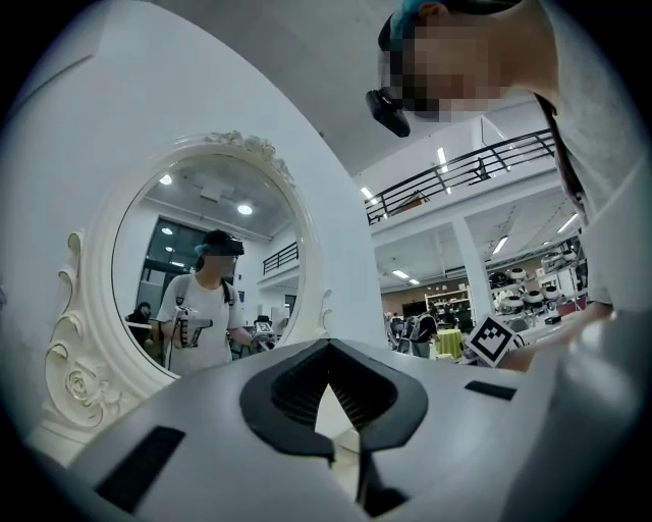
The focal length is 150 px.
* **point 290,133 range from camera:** 0.62m
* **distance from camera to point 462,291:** 5.03m
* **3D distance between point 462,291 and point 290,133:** 7.47m
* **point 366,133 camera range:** 3.28m
